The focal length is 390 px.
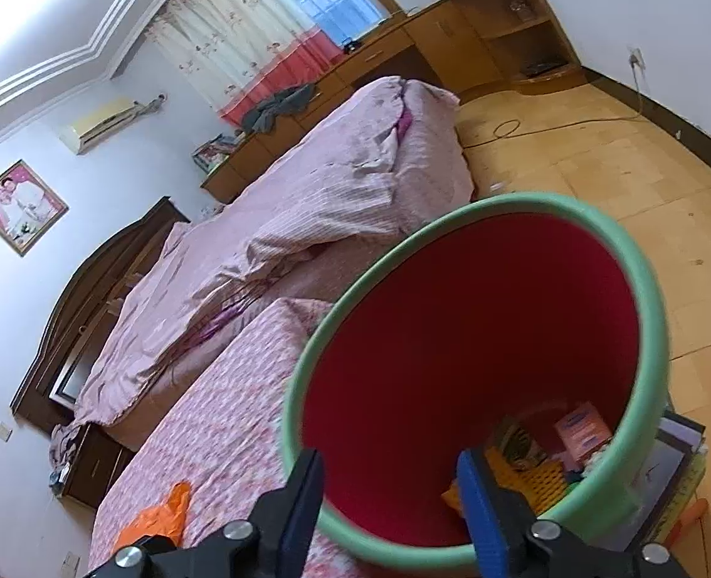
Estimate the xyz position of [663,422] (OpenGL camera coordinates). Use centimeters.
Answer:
(31.3, -12.1, -28.1)

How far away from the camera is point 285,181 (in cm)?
148.9

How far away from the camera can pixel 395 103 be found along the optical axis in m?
1.404

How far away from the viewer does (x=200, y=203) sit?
3.423m

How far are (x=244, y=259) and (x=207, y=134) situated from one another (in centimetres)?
329.3

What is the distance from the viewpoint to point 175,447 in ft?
1.371

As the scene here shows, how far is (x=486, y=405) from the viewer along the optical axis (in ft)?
1.214

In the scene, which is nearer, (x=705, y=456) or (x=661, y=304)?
(x=661, y=304)

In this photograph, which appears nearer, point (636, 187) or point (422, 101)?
point (636, 187)

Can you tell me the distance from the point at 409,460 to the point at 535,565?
280mm

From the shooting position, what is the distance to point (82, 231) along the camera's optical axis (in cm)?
232.3

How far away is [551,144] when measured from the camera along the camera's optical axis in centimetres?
145.9

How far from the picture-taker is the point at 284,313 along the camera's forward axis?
0.464 metres

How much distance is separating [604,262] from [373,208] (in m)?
0.559

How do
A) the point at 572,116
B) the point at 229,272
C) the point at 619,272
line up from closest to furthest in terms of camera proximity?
1. the point at 619,272
2. the point at 229,272
3. the point at 572,116

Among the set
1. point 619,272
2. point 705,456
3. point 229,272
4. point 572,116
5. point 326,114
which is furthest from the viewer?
point 326,114

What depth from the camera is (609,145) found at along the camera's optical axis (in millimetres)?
1196

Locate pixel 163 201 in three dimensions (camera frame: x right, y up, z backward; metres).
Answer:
(-1.645, 0.808, -2.976)

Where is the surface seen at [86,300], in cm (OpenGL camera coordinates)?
(-180.0, 1.8, -212.8)

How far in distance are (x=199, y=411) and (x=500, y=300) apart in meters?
0.371

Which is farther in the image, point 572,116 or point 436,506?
point 572,116

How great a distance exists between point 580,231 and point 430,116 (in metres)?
1.407
